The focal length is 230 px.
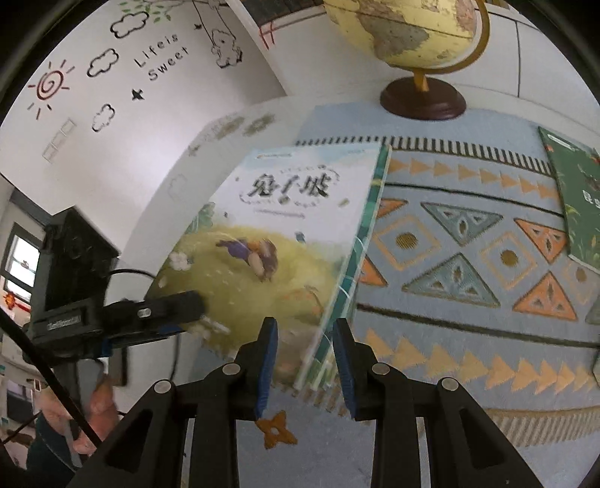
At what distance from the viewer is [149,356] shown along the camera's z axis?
9.91 inches

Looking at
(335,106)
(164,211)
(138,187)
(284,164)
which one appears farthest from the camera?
(138,187)

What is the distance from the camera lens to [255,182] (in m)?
0.230

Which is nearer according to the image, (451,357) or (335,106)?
(451,357)

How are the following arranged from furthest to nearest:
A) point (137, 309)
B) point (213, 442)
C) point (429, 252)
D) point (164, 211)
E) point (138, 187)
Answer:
1. point (138, 187)
2. point (164, 211)
3. point (429, 252)
4. point (137, 309)
5. point (213, 442)

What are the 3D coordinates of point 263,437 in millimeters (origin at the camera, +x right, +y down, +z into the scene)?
(-34, 148, 157)

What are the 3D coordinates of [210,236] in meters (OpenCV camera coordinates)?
(-0.086, -0.028, 0.205)

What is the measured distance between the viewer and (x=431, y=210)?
0.182 m

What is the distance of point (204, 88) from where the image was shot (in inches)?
46.49

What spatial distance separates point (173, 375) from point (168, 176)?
48.4 centimetres

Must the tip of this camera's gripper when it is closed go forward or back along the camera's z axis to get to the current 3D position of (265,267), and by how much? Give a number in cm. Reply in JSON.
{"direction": "forward", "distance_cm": 4.7}

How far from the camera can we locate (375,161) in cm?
18.4

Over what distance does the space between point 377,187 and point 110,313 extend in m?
0.206

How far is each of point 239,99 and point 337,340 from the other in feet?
6.586

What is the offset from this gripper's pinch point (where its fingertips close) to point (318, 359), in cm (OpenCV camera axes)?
(0.9, 2.2, 0.7)

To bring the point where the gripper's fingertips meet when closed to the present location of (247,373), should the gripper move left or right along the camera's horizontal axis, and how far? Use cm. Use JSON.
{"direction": "left", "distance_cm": 2.1}

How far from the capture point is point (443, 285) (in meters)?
0.154

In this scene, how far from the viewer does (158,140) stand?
1.047 m

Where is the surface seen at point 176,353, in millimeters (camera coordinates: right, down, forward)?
(-151, 105, 232)

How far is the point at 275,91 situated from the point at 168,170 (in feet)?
4.415

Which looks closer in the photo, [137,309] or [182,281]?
[137,309]

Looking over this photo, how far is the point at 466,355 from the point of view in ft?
0.414

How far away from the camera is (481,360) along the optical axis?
119mm

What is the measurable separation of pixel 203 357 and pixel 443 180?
30.5 cm

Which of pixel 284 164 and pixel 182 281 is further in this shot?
pixel 284 164

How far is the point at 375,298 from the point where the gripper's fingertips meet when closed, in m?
0.072

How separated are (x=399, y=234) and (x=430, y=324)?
81 mm
